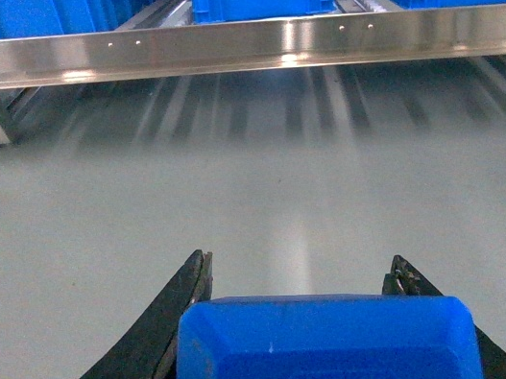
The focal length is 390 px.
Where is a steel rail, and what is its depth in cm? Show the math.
Pixel: (244, 38)
Edge pixels: (260, 20), (263, 69)
Apparent size = √((263 - 260)² + (69 - 20)²) = 49 px
Actual size ≈ 9.7 cm
Depth = focal length × actual size / apparent size = 390 × 9.7 / 49 = 77.2 cm
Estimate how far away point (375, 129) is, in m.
1.115
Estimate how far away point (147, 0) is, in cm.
105.4
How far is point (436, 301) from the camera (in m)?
0.064
